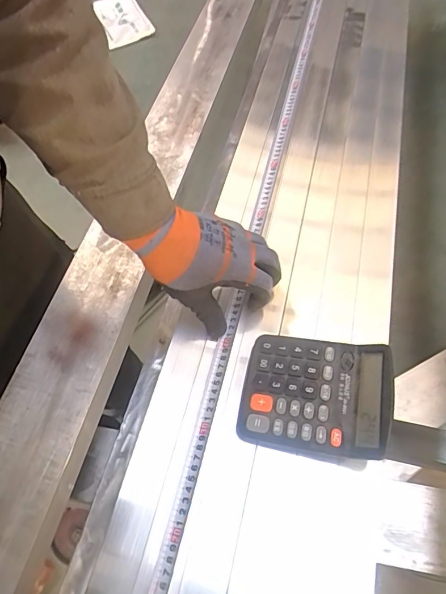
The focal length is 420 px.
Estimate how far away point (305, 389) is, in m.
0.42
